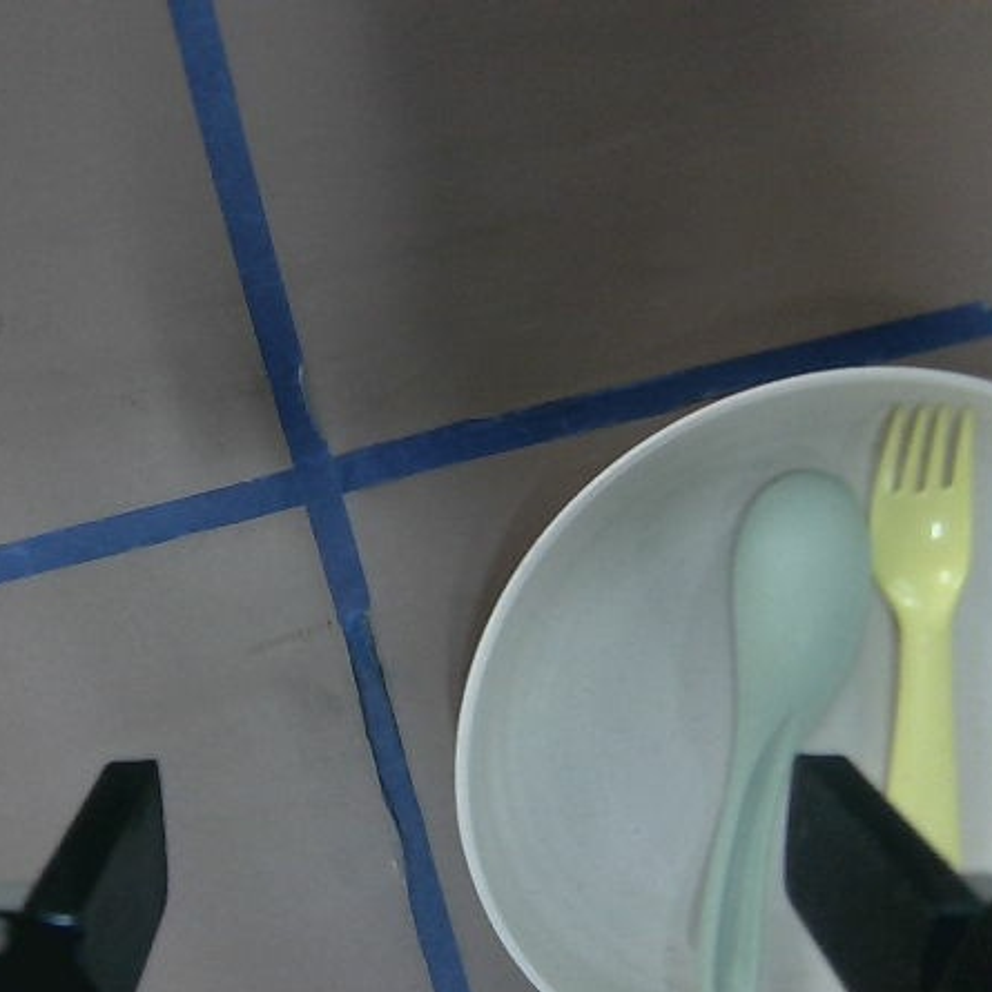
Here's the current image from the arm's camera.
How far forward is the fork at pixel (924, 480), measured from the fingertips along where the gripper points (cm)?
Still 11.1 centimeters.
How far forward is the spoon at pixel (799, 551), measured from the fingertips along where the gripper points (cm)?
Still 12.0 centimeters.
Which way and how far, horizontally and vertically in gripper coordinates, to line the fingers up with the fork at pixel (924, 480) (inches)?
Move 4.6 inches to the right and 1.2 inches up.
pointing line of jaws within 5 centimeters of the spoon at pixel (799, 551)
Nope.
